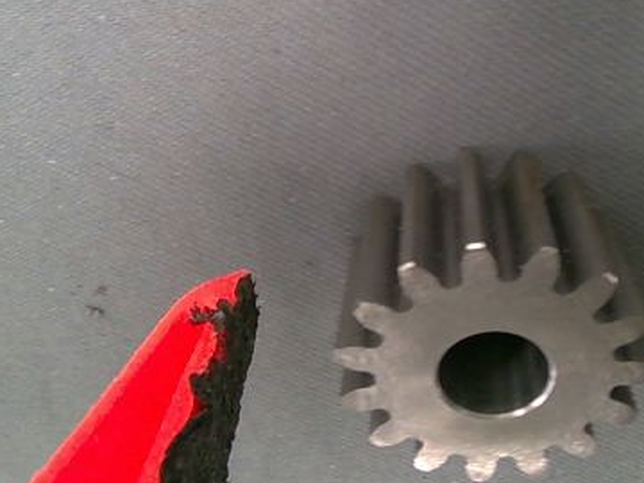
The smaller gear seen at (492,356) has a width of 4.0cm.
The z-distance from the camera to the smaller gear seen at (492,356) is 10.2cm.
